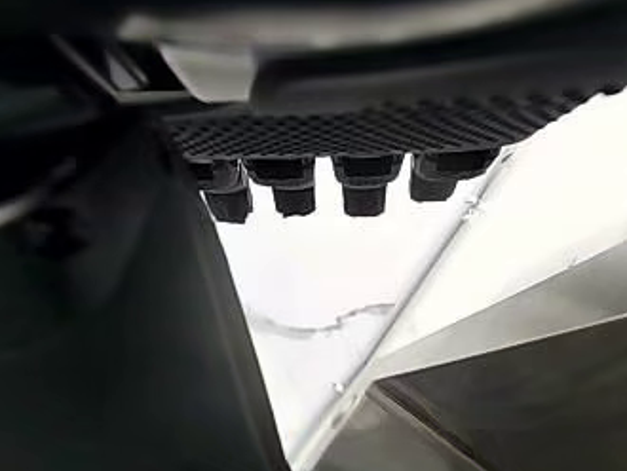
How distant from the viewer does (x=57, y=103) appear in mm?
54

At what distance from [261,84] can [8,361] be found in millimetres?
33

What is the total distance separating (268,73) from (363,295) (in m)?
0.48

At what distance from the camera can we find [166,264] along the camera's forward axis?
5.8cm

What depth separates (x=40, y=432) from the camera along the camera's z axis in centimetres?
5.0

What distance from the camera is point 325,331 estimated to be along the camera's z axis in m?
0.51

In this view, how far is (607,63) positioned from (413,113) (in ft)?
0.06

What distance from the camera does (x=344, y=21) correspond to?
0.162 feet

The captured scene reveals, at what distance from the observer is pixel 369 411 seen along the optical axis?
34.3 centimetres

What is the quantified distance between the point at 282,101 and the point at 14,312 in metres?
0.03

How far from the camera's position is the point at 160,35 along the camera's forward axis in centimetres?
5.1

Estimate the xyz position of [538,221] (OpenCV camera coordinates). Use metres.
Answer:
(0.202, -0.011, 0.513)

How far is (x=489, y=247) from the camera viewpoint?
1.738ft

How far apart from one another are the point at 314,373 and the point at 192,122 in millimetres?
459

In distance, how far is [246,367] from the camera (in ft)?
0.23

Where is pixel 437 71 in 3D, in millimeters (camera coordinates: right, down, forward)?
(11, -14, 53)

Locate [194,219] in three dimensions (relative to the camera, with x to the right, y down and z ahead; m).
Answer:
(-0.013, -0.002, 0.063)
